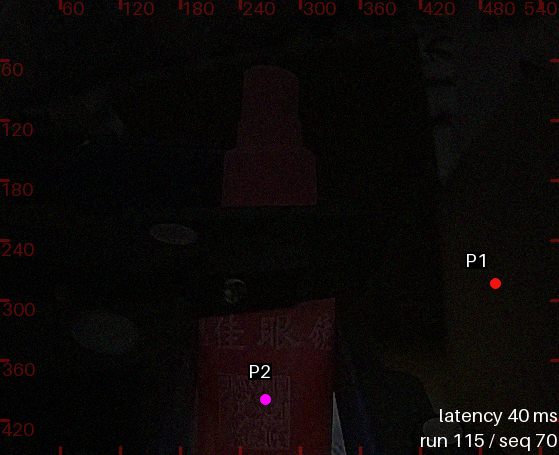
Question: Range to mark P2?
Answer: Around 10.2 cm.

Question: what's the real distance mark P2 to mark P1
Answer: Around 8.6 cm.

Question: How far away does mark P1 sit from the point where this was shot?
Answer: Around 15.3 cm.

